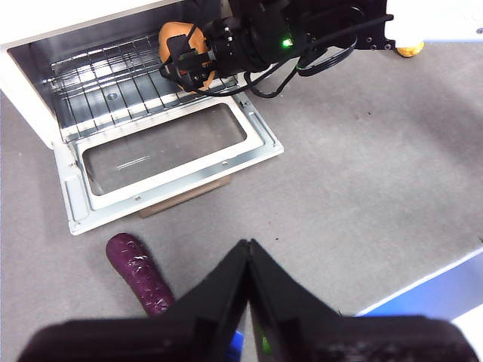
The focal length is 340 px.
the purple eggplant horizontal side vs hand: left
TCP to the potato along tool axis: 0.376 m
the potato sideways correction: 0.107 m left
the purple eggplant offset from the gripper tips along pointing direction: 0.232 m
